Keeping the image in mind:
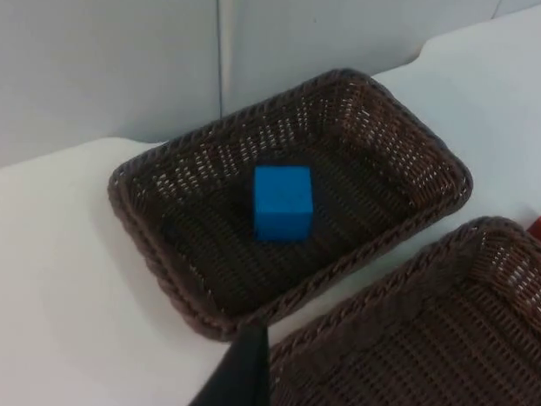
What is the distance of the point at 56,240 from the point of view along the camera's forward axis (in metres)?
0.499

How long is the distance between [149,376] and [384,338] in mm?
199

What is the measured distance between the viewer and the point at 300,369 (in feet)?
1.344

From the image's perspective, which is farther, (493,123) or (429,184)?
(493,123)

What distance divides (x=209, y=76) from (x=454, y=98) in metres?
0.297

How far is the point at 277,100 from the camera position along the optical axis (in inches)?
20.59

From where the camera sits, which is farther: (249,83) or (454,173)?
(249,83)

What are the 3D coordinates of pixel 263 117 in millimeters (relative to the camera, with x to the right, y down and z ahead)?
(-7, -82, 516)

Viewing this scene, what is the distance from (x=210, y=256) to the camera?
48.1cm

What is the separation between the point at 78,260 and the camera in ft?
1.604

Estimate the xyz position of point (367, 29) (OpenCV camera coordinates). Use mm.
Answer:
(112, -202, 625)

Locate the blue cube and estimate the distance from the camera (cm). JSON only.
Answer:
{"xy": [283, 202], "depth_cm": 45.5}

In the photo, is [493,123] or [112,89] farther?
[493,123]

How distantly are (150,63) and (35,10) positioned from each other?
0.383 ft

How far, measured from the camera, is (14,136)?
511 mm

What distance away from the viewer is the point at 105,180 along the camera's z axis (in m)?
0.541

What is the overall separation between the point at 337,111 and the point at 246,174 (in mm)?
119

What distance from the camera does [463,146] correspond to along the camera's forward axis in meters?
0.604
